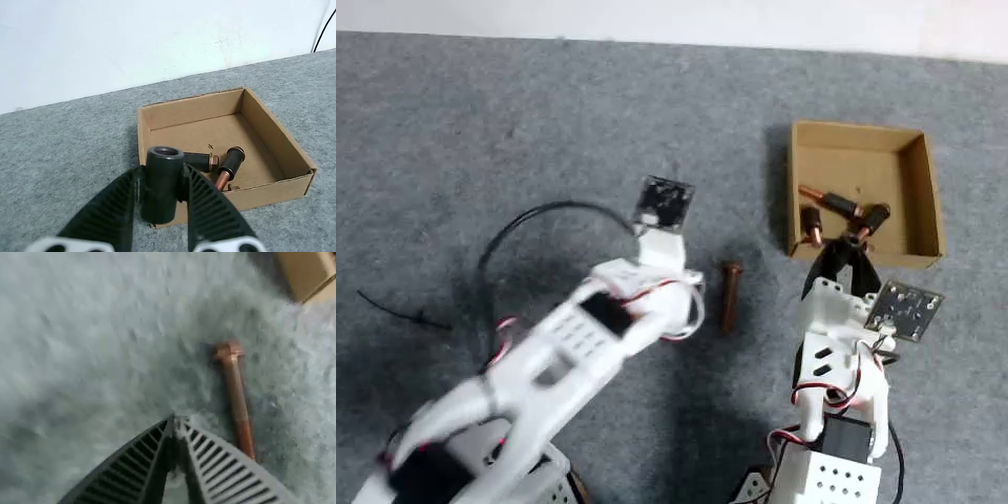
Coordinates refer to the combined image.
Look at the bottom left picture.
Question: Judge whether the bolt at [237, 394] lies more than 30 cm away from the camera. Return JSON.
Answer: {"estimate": false}

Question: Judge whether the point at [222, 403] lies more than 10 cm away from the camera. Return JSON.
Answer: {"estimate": true}

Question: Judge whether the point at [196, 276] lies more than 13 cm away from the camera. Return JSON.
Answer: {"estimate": true}

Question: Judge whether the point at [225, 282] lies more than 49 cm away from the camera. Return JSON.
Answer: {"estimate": false}

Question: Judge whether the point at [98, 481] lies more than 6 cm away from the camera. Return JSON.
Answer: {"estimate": true}

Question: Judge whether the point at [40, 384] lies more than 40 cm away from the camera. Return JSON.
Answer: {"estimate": false}

